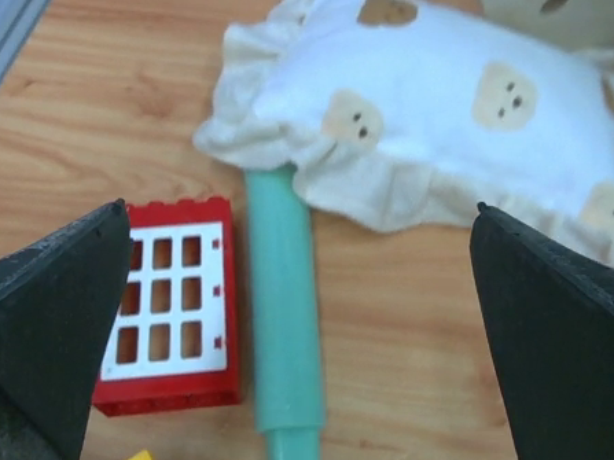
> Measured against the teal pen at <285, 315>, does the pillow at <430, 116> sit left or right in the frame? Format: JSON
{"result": "right"}
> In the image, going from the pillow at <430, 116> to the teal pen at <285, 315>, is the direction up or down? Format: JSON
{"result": "down"}
